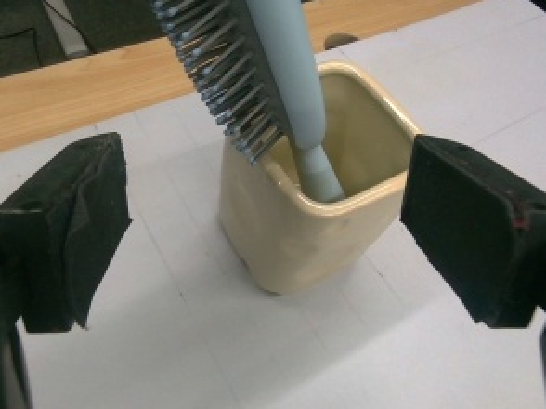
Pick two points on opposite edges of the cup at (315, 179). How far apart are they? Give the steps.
True size ~ 12.7 cm
Endpoints: (232, 248), (402, 109)
Size in pixels = sqrt((402 - 232)**2 + (248 - 109)**2) = 220 px
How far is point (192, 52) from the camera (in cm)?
12.4
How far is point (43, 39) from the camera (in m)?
1.339
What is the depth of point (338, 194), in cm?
21.5
